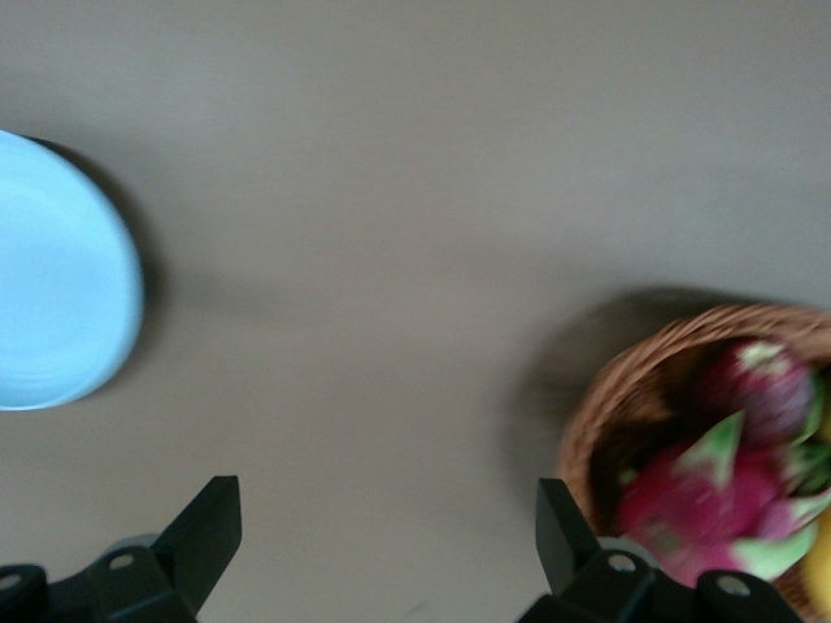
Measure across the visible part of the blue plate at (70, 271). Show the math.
Real span ~ 16.4 cm
Edge pixels: (70, 165), (70, 400)
Span in pixels = 400 - 165 = 235 px
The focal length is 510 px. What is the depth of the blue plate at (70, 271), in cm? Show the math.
Depth = focal length * real span / span in pixels = 510 * 16.4 / 235 = 35.6 cm
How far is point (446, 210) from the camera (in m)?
0.362
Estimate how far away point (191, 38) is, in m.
0.327
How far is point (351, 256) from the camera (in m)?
0.367
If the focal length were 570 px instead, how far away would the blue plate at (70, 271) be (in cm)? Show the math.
Depth = focal length * real span / span in pixels = 570 * 16.4 / 235 = 39.8 cm
